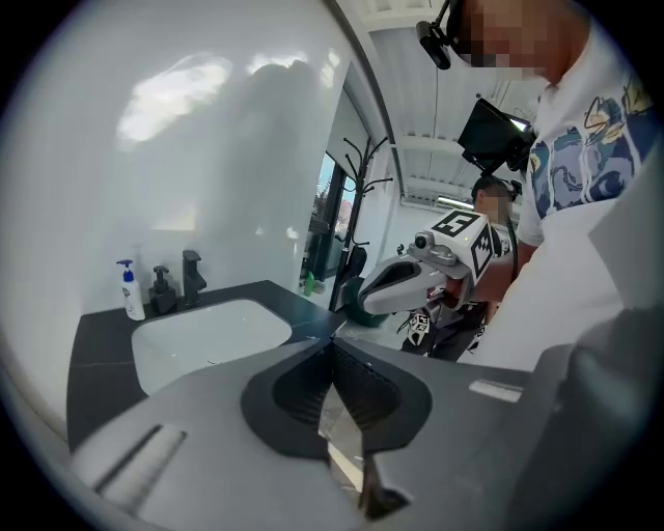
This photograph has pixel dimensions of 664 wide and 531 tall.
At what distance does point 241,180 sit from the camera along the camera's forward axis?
20.57 inches

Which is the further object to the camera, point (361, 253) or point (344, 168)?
point (344, 168)

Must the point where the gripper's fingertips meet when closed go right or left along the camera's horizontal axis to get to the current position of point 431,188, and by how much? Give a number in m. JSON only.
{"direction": "right", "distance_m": 2.484}

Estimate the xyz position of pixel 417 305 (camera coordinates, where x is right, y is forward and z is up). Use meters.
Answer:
(0.088, 0.150, -0.043)

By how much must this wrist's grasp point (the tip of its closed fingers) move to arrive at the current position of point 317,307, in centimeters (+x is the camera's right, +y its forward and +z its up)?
(-7.2, 54.4, -13.0)

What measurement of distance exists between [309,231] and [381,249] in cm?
258.4

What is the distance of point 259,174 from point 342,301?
177.8 centimetres

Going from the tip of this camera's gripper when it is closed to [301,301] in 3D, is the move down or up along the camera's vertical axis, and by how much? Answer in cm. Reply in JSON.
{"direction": "down", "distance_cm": 10.8}

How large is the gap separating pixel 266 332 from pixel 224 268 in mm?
324

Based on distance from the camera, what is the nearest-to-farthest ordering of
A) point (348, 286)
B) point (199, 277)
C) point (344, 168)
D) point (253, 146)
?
1. point (199, 277)
2. point (253, 146)
3. point (344, 168)
4. point (348, 286)

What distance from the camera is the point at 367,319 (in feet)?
6.265

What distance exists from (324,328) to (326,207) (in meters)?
1.415

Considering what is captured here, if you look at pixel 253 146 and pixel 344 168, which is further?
pixel 344 168

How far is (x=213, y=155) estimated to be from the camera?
1.283 feet

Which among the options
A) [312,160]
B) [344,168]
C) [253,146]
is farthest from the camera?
[344,168]

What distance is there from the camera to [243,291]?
0.620 meters

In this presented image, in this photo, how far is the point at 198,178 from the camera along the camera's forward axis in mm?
383

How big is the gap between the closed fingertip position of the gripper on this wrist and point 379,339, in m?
1.928

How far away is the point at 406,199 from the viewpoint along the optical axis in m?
4.265

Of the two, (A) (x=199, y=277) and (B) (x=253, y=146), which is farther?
(B) (x=253, y=146)

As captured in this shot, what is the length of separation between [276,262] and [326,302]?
785mm

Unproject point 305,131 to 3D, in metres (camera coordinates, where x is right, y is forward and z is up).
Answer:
(-0.148, 0.691, 0.724)

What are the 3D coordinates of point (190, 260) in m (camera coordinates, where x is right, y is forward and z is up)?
(-0.420, 0.369, 0.012)

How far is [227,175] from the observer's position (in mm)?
467

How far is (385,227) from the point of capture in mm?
3506

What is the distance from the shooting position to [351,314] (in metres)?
2.026

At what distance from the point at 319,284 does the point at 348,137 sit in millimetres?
1593
